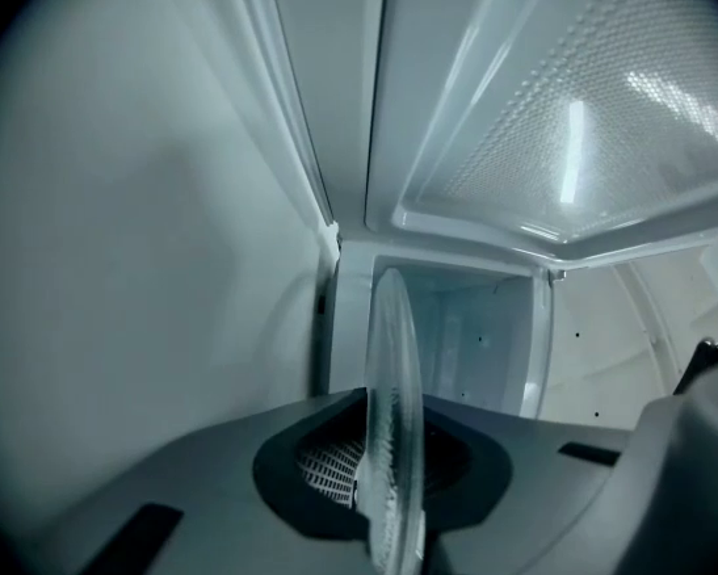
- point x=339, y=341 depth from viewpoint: 0.15 m
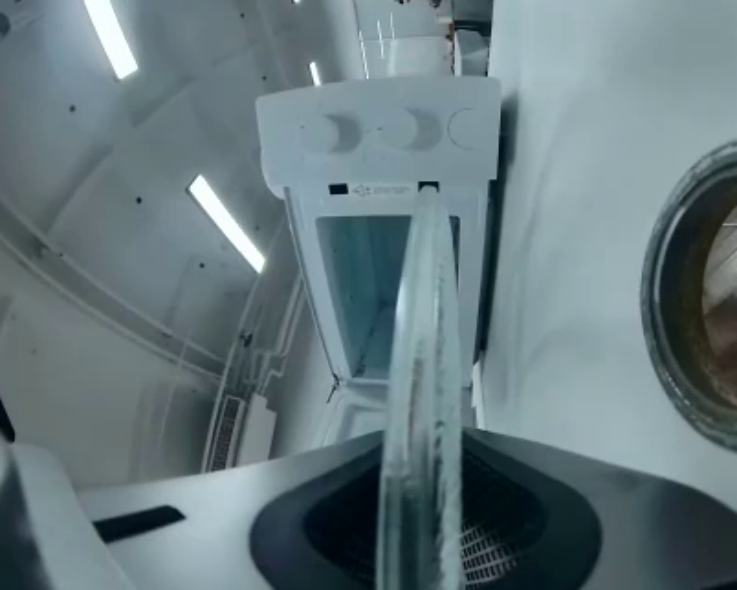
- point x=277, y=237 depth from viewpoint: 3.62 m
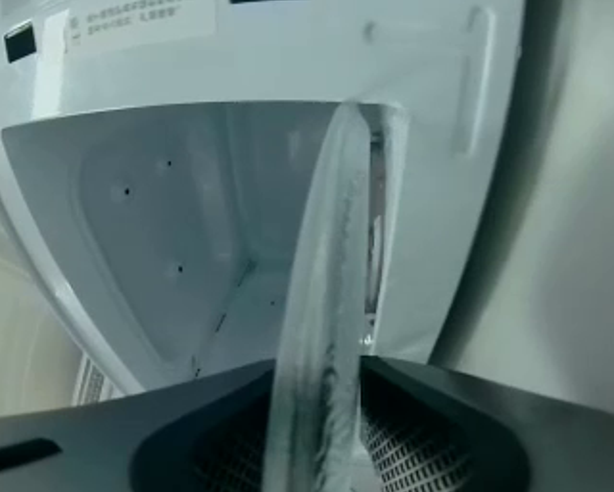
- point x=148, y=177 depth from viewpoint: 0.24 m
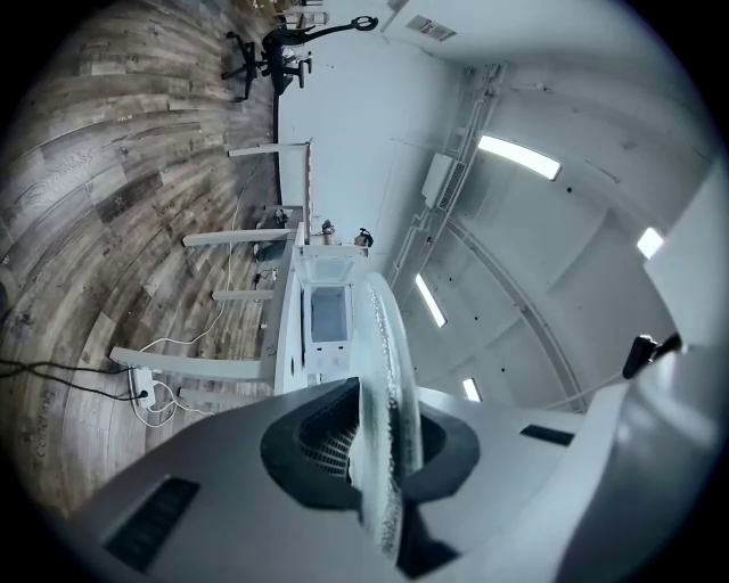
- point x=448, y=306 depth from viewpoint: 3.43 m
